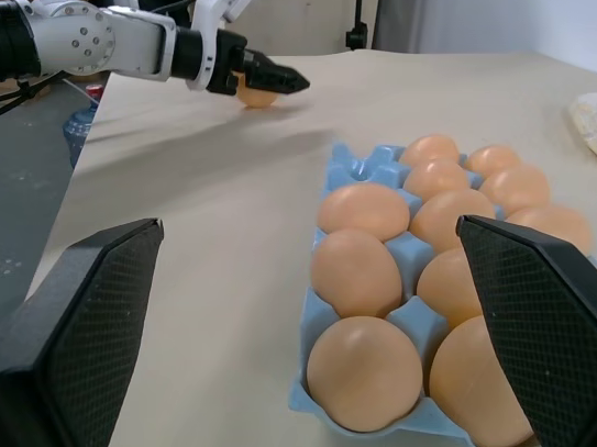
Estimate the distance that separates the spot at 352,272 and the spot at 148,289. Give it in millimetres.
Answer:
~120 mm
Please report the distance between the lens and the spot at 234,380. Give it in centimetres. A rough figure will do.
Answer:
Roughly 19 cm.
